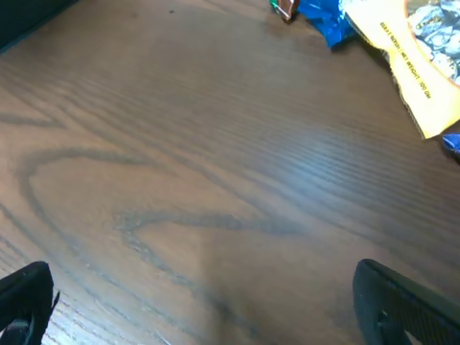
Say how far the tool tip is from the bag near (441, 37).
22.9 cm
